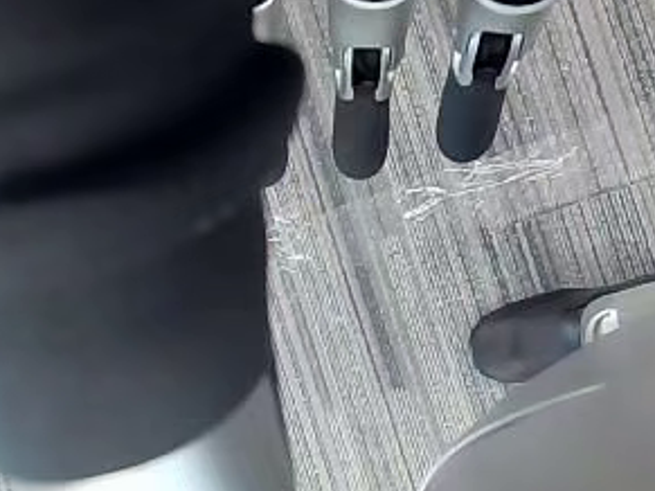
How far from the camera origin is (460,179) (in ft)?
2.03

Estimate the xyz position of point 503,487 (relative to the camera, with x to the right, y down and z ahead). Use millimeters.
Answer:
(40, 55, 153)

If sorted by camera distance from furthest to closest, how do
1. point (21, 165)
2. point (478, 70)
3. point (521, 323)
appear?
1. point (521, 323)
2. point (478, 70)
3. point (21, 165)

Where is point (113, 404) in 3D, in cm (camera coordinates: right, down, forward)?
(-1.9, 1.4, 5.8)

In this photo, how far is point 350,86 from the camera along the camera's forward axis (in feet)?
0.70

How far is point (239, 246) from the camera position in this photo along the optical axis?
6.1cm

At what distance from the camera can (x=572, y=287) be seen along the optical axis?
590 mm

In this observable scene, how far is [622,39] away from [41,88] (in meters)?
0.63

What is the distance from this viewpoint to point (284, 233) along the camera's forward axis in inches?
26.05

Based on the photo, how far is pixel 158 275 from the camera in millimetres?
55

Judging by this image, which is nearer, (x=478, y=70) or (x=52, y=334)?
(x=52, y=334)

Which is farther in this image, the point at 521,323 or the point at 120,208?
the point at 521,323

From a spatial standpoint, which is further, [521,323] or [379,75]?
[521,323]

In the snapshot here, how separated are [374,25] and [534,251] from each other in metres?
0.46

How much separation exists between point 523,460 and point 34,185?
0.464ft

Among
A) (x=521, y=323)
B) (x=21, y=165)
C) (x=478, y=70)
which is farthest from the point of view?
(x=521, y=323)

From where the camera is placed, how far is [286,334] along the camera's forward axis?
0.66 metres

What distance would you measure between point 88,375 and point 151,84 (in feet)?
0.08

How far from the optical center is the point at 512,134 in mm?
610

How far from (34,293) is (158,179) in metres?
0.01

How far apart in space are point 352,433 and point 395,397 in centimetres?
5.5

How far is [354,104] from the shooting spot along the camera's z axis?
22.4 cm

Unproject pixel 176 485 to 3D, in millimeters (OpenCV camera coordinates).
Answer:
(-15, 23, 64)
